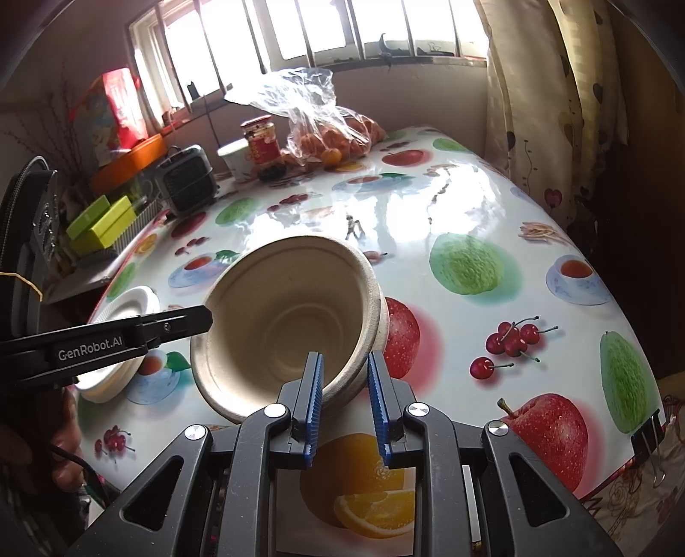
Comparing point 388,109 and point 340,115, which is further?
point 388,109

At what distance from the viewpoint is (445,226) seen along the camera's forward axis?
280 millimetres

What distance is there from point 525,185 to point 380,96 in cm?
44.4

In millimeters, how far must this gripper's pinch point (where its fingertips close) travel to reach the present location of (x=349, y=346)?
40

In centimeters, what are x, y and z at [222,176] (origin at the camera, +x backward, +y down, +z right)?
(-63.5, -32.1, -33.4)

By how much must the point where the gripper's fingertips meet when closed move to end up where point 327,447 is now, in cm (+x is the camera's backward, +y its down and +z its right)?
(-2.1, 6.5, -1.0)

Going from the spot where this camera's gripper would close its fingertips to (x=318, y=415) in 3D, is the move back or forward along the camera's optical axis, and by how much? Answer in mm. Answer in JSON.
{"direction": "back", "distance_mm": 42}

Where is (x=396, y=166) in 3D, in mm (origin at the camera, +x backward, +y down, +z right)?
(-429, -223, 98)

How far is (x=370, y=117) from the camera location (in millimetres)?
616

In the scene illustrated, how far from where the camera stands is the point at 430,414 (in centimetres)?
7.5

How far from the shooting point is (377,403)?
0.288 ft

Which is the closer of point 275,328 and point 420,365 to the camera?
point 420,365

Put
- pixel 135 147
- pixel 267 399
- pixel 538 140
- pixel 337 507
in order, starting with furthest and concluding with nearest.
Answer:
pixel 135 147 > pixel 538 140 > pixel 267 399 > pixel 337 507

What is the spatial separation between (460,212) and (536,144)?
33.4 centimetres

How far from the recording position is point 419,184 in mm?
363

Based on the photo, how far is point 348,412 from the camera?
165 mm

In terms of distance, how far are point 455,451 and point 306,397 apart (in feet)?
0.174

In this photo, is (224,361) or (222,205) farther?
(222,205)

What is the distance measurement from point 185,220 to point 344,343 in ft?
1.596

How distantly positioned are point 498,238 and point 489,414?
0.188 meters

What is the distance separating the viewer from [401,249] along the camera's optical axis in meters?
0.269

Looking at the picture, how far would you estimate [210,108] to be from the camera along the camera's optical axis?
602mm

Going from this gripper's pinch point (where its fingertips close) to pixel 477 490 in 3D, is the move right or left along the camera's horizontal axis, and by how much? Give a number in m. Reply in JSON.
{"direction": "right", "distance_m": 0.041}

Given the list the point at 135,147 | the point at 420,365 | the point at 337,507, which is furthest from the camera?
the point at 135,147

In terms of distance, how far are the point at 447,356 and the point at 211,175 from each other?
553 mm

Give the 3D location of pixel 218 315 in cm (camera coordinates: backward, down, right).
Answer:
(-18.1, 1.8, -9.2)

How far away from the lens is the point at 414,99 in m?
0.569
